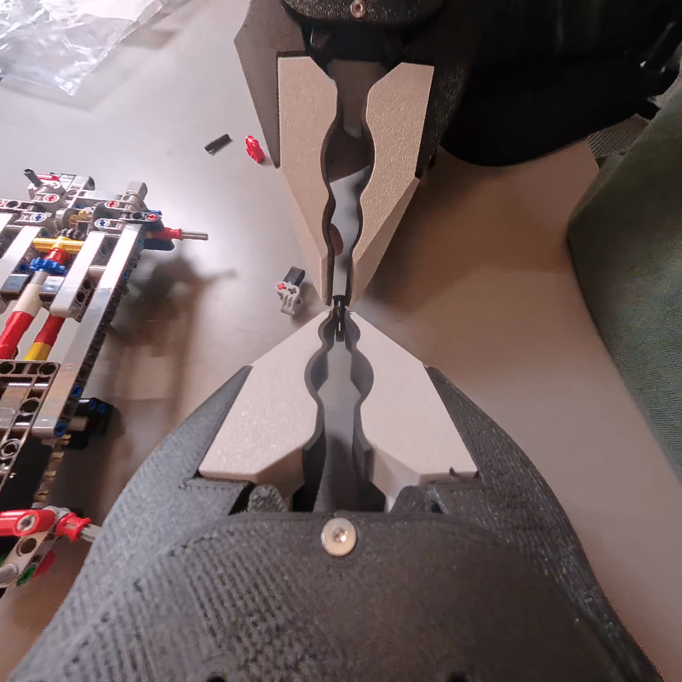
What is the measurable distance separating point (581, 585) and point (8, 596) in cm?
22.2

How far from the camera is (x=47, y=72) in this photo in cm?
28.0

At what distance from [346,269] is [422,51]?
4.18 inches

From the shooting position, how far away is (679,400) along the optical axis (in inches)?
5.41

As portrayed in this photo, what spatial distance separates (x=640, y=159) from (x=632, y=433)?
147 millimetres

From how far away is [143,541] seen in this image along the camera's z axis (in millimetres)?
53

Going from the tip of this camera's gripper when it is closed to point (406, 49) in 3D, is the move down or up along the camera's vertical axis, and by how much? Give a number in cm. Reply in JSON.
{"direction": "up", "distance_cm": 10.4}

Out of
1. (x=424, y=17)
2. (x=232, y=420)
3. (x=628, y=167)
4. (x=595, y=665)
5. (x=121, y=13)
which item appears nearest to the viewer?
(x=595, y=665)

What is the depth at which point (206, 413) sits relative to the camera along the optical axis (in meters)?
0.079

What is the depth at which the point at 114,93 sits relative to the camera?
290mm

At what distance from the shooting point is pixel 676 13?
0.211 meters

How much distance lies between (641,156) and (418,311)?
144mm

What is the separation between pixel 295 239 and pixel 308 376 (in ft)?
0.459

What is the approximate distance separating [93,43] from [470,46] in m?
0.409

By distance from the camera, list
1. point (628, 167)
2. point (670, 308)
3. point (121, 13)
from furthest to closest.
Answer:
point (121, 13) → point (628, 167) → point (670, 308)

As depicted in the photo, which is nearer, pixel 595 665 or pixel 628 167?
pixel 595 665

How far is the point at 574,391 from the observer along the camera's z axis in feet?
0.493

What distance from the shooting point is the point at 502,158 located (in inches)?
8.32

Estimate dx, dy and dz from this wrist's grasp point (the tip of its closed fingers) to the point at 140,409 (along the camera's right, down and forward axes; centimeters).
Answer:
(-11.3, 5.3, 0.9)

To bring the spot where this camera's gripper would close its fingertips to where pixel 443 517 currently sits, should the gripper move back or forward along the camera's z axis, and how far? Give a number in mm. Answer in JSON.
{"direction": "back", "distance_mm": 96}

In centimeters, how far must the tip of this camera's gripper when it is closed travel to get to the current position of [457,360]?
7.1

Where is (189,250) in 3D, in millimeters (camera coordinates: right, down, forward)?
(-108, -64, 204)

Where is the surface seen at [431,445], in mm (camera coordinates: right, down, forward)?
(22, 26, 70)

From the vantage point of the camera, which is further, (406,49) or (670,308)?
(670,308)

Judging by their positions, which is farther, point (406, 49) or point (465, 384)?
point (465, 384)

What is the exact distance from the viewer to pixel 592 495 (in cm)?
13.2

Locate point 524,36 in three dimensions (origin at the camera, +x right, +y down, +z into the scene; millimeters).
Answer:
(151, -249, 234)
